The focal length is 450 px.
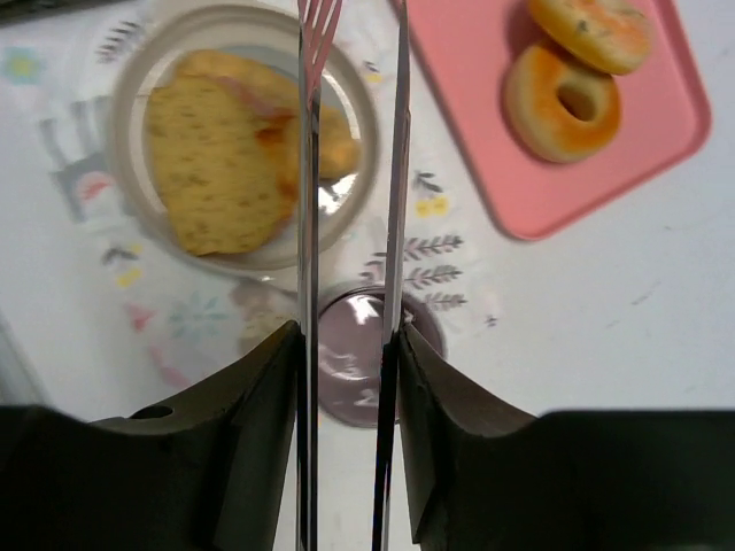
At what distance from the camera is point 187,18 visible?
30.3 centimetres

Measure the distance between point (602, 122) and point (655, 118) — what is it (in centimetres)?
9.0

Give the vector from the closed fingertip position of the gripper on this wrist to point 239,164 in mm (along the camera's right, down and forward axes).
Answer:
(-71, -88, 122)

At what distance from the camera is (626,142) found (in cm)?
38.5

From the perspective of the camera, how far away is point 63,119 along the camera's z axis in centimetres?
30.6

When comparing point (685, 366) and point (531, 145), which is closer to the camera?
point (531, 145)

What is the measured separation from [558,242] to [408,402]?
32.2 centimetres

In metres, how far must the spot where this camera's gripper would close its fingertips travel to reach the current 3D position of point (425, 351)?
0.041

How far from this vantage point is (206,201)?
0.930 feet

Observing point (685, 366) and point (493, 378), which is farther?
point (685, 366)

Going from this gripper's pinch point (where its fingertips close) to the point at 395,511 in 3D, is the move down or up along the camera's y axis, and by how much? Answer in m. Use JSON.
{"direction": "down", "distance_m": 0.175}

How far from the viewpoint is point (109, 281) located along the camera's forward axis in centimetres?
32.1

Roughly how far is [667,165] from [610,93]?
10.5 centimetres

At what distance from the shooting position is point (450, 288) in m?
0.368

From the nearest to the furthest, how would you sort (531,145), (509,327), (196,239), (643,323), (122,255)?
(196,239), (122,255), (531,145), (509,327), (643,323)

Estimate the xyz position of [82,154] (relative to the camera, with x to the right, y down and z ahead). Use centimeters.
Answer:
(-19.9, -8.9, 31.0)

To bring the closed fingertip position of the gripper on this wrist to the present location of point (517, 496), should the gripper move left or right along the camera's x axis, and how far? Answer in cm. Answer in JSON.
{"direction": "right", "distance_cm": 2.1}

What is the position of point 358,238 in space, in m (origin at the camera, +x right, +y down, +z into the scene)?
(-0.007, -0.034, 0.349)

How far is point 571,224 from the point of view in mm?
372

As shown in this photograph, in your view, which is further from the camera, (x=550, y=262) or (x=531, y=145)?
(x=550, y=262)

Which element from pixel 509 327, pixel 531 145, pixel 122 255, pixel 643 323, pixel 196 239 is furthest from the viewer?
pixel 643 323

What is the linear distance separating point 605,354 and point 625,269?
7.8cm

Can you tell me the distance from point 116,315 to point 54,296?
4.3 cm

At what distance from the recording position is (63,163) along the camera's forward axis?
0.309m

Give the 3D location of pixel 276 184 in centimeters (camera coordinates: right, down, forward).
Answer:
(-5.6, -6.0, 27.5)

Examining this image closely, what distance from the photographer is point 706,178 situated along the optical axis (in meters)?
0.407

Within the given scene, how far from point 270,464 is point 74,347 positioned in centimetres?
28.9
